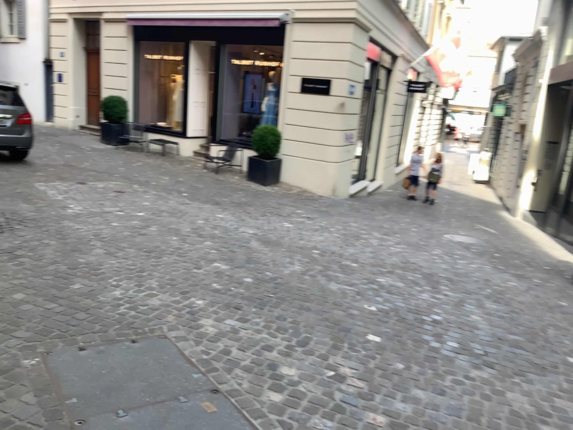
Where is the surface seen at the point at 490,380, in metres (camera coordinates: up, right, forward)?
(-1.01, 1.28, 2.92)

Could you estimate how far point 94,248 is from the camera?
4621mm

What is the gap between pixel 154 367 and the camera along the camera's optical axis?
259cm

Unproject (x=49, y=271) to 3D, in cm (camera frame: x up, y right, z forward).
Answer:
(-45, -189, 387)

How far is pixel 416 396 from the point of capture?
2.62 m

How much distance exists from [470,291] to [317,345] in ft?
8.12

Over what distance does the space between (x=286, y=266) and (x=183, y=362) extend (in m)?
2.28

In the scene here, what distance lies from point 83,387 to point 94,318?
0.86 m

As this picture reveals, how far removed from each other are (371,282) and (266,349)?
2033 millimetres

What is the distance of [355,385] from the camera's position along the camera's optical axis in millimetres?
2660

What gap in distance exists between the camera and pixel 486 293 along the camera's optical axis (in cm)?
492

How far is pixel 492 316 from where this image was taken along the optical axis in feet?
13.8

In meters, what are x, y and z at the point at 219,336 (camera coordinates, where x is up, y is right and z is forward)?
(-0.78, -0.40, 3.08)

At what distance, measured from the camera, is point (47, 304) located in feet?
10.6

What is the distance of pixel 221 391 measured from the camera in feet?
7.96

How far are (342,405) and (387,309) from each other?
167 centimetres

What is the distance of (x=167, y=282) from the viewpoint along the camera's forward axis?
3953 millimetres
